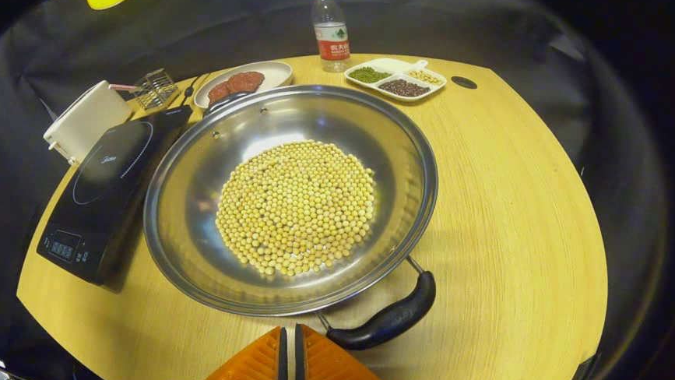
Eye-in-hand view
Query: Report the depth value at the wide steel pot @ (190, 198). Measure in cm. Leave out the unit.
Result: 21.8
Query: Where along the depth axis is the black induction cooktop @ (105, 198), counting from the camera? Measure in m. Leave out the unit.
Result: 0.223
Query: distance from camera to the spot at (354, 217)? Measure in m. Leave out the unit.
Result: 0.216
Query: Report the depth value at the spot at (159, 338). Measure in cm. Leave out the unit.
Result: 15.7
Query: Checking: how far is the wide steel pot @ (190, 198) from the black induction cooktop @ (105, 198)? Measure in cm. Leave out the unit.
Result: 15.5
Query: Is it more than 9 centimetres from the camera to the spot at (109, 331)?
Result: Yes.
